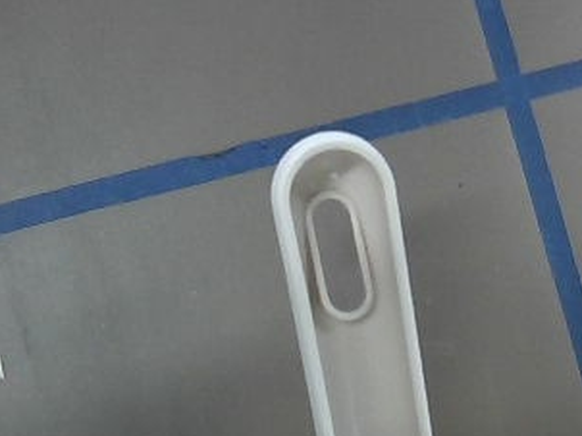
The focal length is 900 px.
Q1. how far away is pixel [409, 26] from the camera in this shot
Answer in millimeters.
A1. 330 mm

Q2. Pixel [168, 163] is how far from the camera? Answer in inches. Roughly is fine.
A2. 13 in

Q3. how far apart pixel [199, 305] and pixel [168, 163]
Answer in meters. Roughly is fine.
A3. 0.05 m

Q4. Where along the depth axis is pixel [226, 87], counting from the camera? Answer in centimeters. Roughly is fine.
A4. 32 cm

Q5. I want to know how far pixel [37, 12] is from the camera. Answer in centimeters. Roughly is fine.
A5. 32 cm

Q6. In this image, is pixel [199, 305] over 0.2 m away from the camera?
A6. yes

